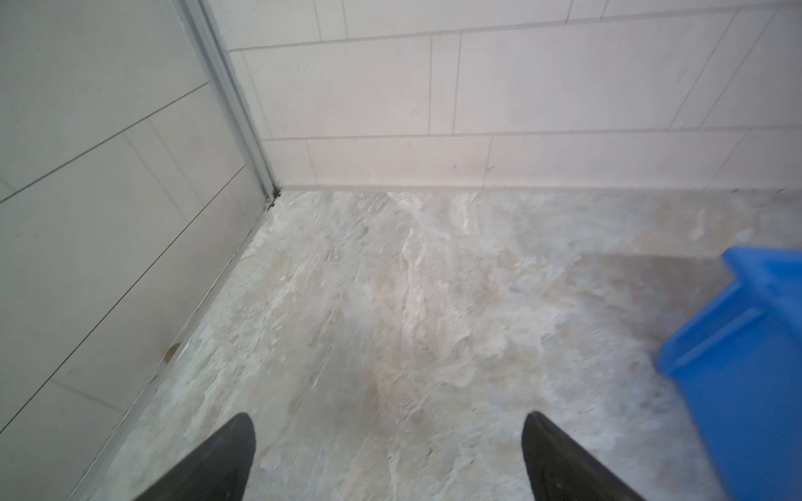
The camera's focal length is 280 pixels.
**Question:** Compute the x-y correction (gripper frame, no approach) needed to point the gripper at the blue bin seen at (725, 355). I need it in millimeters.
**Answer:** 234 mm right; 61 mm down

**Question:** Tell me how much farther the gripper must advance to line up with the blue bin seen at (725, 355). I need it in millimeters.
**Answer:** 84 mm

